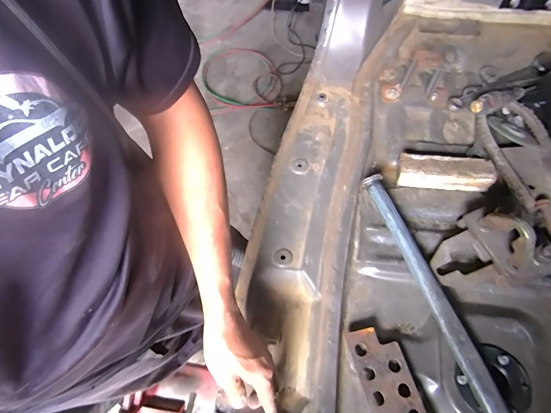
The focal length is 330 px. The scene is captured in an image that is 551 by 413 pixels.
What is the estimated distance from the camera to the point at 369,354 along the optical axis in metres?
0.466

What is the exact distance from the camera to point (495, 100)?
0.554 meters

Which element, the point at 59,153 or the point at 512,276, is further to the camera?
the point at 512,276

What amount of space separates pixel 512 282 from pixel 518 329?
6.8cm

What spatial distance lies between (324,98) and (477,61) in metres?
0.330

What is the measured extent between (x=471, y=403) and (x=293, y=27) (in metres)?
1.791

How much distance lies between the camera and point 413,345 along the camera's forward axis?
0.475m

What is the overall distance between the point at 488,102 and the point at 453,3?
0.294m

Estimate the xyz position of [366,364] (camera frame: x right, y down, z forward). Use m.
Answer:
(0.129, 0.223, 0.462)

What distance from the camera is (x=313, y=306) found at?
503mm

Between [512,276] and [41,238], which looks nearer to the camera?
[41,238]

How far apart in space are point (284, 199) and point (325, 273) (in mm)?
146

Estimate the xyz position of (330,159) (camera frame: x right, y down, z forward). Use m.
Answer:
(0.101, -0.085, 0.598)

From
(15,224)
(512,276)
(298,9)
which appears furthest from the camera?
(298,9)

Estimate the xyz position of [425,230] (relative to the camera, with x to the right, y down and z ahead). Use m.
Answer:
(0.247, 0.039, 0.540)

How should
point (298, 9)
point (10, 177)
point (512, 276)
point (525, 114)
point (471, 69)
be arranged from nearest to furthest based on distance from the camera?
point (10, 177)
point (512, 276)
point (525, 114)
point (471, 69)
point (298, 9)

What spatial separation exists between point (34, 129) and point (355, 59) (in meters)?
0.593

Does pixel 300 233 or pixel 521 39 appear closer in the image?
pixel 300 233

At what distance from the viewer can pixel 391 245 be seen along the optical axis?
0.534m

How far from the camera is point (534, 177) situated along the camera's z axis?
55.1 centimetres

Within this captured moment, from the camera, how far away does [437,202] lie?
552mm

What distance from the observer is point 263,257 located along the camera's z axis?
52.7cm

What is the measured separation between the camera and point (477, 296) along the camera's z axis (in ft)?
1.643
